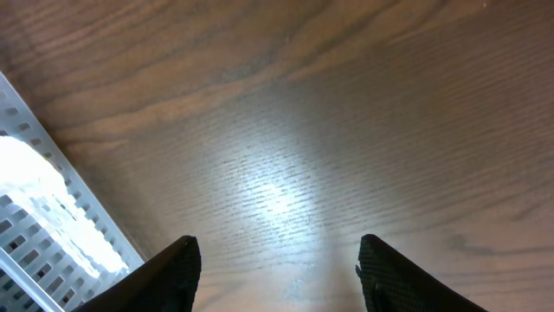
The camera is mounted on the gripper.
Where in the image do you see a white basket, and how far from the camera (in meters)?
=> (35, 217), 0.21 m
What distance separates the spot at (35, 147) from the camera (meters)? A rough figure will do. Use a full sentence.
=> The camera sees the spot at (35, 147) at a depth of 0.22 m.
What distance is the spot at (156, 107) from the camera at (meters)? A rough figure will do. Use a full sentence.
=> From the viewpoint of this photo, the spot at (156, 107) is 0.22 m away.
